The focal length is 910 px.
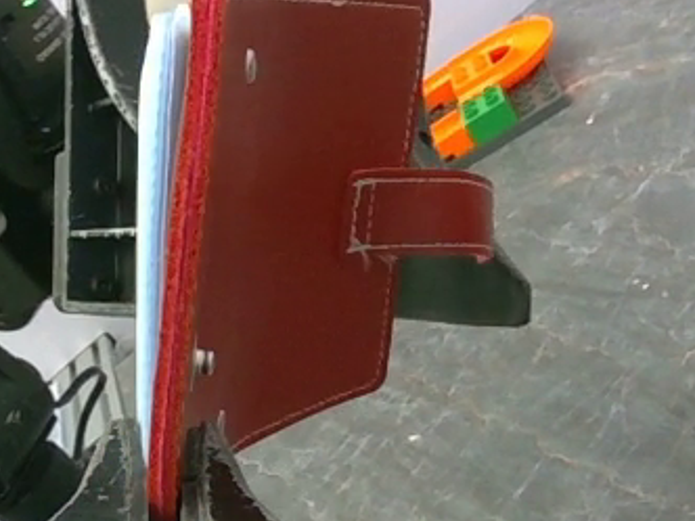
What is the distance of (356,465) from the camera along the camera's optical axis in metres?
0.481

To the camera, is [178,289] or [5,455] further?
[5,455]

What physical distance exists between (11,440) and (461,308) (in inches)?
13.26

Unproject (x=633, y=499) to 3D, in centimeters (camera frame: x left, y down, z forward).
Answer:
(-10.8, 9.3, 36.8)

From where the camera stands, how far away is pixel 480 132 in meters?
0.660

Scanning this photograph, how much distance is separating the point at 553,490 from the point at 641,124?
0.267 meters

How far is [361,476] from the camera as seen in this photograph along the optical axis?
0.473 meters

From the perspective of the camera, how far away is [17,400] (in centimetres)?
53.1

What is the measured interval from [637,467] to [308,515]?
0.171 m

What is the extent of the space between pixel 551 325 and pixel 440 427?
7.6 centimetres

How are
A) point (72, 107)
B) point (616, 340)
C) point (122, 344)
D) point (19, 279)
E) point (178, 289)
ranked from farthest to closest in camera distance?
point (122, 344)
point (616, 340)
point (19, 279)
point (72, 107)
point (178, 289)

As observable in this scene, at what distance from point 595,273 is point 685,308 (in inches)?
2.54

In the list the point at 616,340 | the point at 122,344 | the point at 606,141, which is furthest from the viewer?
the point at 122,344

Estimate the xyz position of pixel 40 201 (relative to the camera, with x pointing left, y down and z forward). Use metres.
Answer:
(0.134, -0.026, 0.382)

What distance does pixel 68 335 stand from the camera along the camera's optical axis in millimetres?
863

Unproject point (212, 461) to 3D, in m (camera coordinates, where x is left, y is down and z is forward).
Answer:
(0.018, 0.027, 0.117)

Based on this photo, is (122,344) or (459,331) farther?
(122,344)

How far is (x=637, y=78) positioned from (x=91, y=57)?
442 mm

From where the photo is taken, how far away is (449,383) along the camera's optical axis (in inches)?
19.30

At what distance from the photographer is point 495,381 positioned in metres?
0.470

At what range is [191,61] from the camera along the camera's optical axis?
4.04 inches

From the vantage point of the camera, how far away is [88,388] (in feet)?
2.582

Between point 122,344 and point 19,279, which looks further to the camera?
point 122,344
